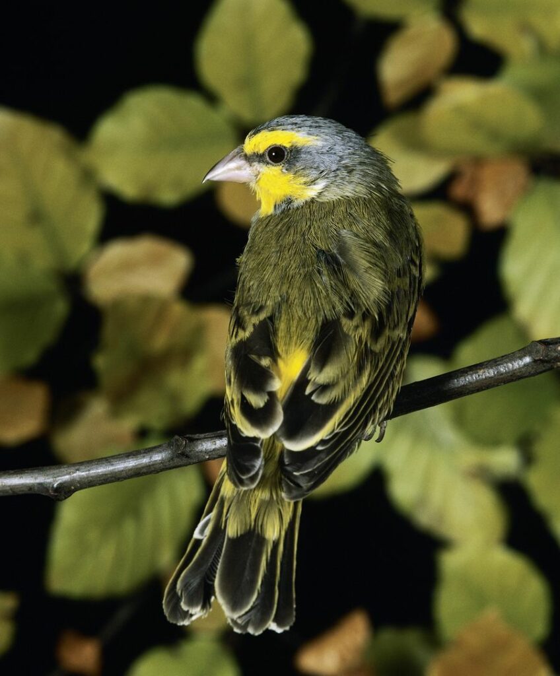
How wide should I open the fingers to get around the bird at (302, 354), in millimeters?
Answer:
About 38 millimeters
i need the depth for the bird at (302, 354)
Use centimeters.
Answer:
About 28.7 centimeters
